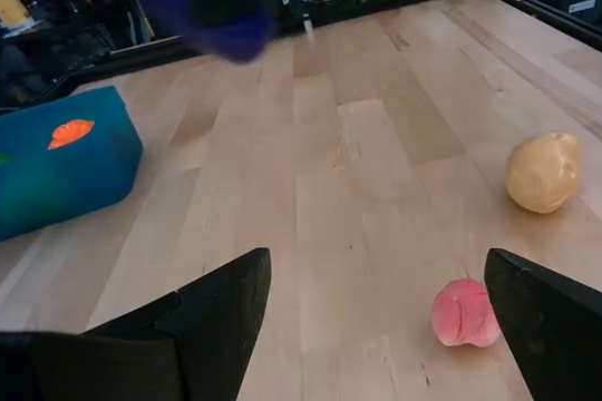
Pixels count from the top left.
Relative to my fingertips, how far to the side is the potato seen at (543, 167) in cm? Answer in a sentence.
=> To be in line with the potato seen at (543, 167), the fingertips should slide 10.4 cm right.
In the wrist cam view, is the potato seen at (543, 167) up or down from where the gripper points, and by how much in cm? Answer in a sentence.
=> In the tool frame, the up-or-down offset from the tool line to the potato seen at (543, 167) is 0.4 cm up.
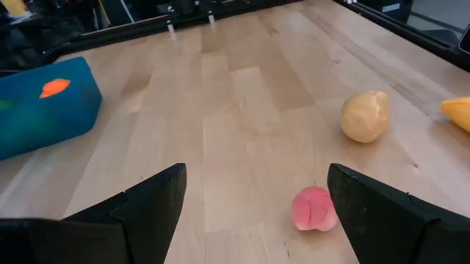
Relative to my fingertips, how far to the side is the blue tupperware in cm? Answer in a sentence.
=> To be in line with the blue tupperware, the fingertips should slide 25.6 cm left.
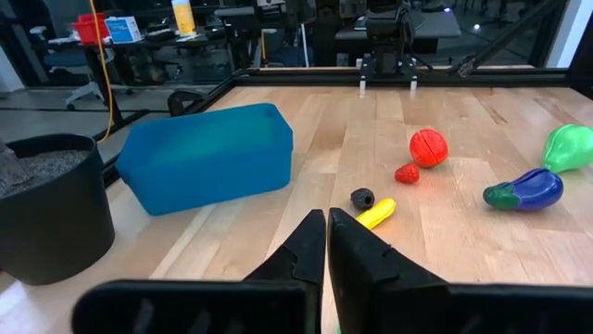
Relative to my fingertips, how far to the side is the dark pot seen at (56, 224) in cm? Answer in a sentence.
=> To be in line with the dark pot, the fingertips should slide 20.2 cm left.
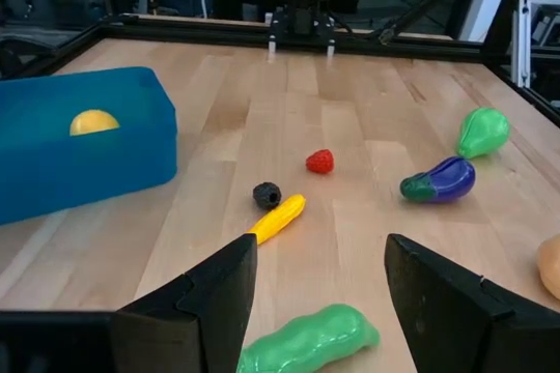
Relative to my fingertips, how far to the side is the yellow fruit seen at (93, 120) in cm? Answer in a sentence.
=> To be in line with the yellow fruit seen at (93, 120), the fingertips should slide 19.3 cm left.
